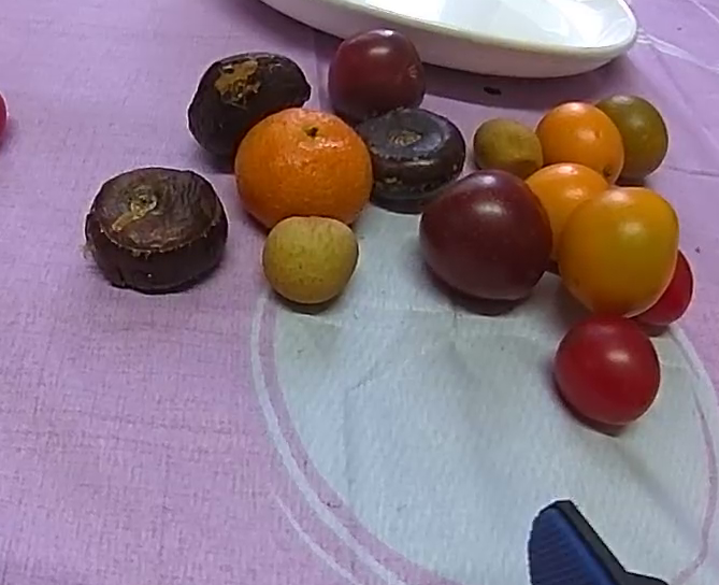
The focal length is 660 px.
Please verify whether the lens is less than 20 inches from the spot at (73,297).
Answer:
yes
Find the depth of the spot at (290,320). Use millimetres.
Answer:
190 millimetres
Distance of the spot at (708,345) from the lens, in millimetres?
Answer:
222 millimetres
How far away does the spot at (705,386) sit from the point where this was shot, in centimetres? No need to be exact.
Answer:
21 centimetres
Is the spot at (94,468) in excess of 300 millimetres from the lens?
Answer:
no
